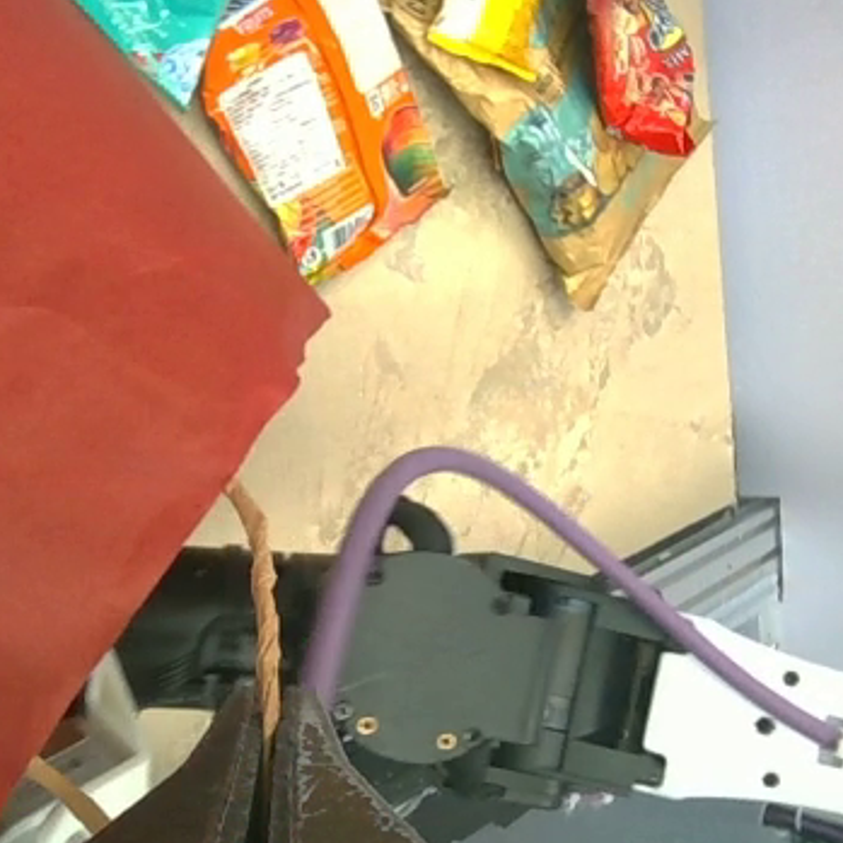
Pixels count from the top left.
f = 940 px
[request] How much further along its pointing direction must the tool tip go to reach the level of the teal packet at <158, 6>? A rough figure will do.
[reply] It's 35cm.
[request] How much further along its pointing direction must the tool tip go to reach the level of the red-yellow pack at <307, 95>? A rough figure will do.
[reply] It's 40cm.
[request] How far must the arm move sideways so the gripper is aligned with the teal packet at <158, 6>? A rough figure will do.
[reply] From here, 6cm left.
